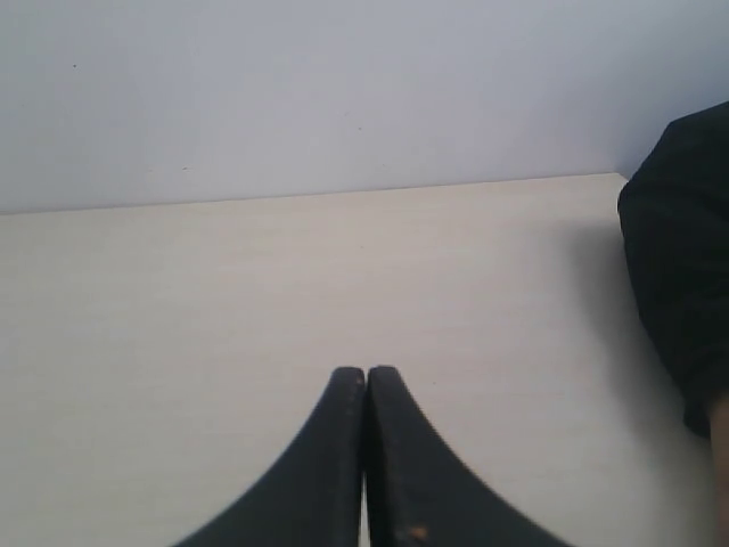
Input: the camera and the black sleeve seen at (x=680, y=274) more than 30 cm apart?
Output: yes
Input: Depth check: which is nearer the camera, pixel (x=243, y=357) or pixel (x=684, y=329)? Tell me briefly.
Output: Between pixel (x=243, y=357) and pixel (x=684, y=329), the one that comes first in depth is pixel (x=684, y=329).
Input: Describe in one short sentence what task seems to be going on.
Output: No clear task is visible, as the gripper is just facing a bare, empty surface.
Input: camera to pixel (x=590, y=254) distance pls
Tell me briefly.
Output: The z-distance from the camera to pixel (x=590, y=254) is 56.9 cm.
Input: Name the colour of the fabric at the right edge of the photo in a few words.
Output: Black or very dark
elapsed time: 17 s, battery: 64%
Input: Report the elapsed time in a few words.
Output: 17 s
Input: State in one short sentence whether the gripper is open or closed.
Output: The gripper looks closed, with its two fingers together.
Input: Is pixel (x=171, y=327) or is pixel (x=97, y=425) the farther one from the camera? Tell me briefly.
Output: Of pixel (x=171, y=327) and pixel (x=97, y=425), the more distant from the viewpoint is pixel (x=171, y=327).
